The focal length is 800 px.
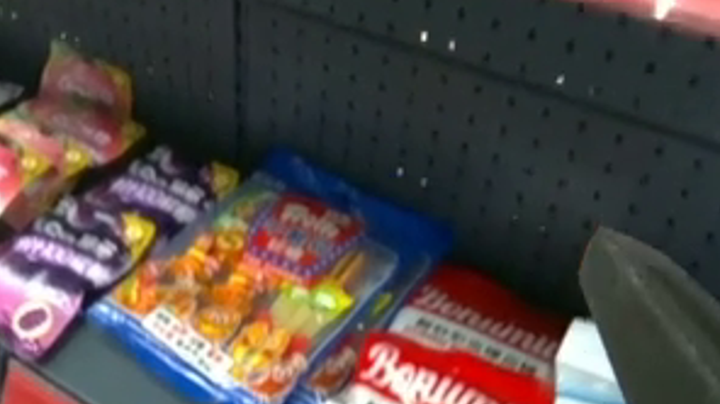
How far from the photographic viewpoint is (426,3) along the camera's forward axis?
1.927 feet

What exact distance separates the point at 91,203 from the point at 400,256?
0.891ft

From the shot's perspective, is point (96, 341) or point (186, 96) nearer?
point (96, 341)

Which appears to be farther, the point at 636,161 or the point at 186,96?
the point at 186,96

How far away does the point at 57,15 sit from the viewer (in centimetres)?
78.9

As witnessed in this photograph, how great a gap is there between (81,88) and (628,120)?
1.717 feet

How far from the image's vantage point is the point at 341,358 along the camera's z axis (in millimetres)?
572

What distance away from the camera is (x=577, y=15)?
0.546 meters

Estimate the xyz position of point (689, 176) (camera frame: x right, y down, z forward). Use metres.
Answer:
(0.208, -0.014, 0.566)

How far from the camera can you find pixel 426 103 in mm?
631

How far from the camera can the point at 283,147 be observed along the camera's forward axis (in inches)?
28.68

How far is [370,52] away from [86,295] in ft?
0.943

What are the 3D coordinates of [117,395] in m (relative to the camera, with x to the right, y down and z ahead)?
(-0.171, 0.138, 0.542)

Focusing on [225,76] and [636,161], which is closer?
[636,161]

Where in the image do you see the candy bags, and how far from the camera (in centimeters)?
(263, 310), 57.6 centimeters

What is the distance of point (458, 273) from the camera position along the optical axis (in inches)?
26.38

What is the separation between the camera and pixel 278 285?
594 mm

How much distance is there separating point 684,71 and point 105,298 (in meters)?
0.409
